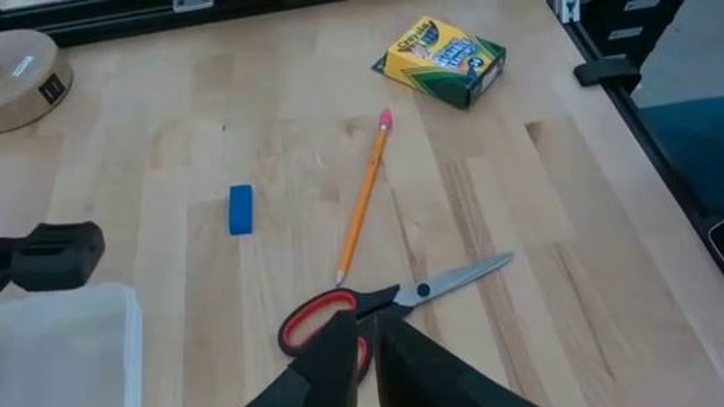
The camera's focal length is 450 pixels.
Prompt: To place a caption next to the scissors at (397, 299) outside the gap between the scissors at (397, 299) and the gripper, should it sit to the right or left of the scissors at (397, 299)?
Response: right

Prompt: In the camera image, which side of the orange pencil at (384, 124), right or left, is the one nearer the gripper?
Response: left

